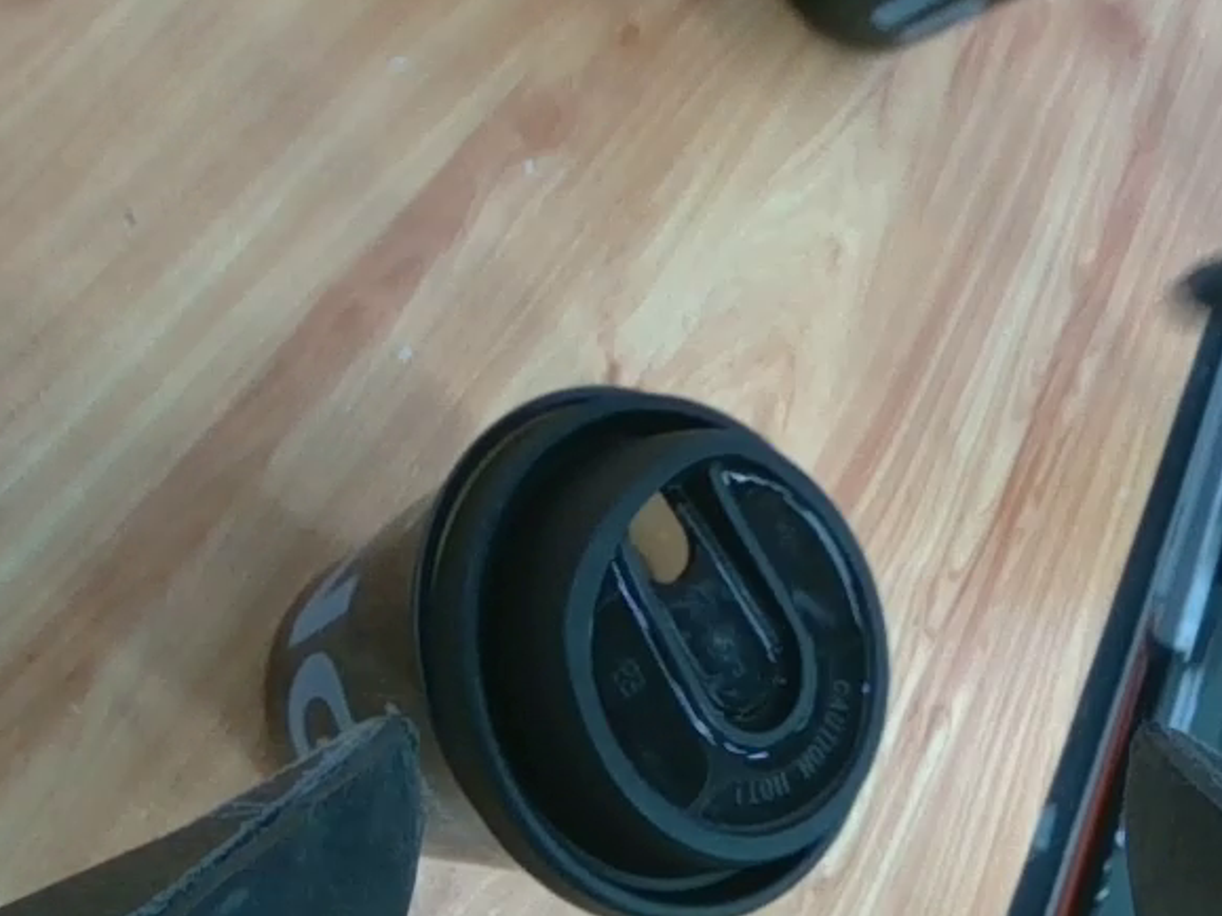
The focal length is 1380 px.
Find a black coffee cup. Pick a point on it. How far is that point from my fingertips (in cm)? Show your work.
Where the fingertips would meet: pixel (770, 766), depth ≈ 14.9 cm
Black coffee cup: pixel (602, 613), depth ≈ 20.7 cm
Forward = object depth − fingertip depth = 20.7 − 14.9 = 5.8 cm
Right of the fingertips ≈ -2.6 cm
Down from the fingertips ≈ -1.6 cm
Distance = √(forward² + right² + down²) = √(5.8² + (-2.6)² + (-1.6)²) = 6.6 cm
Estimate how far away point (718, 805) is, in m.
0.215
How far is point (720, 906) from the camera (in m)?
0.224
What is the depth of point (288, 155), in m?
0.309
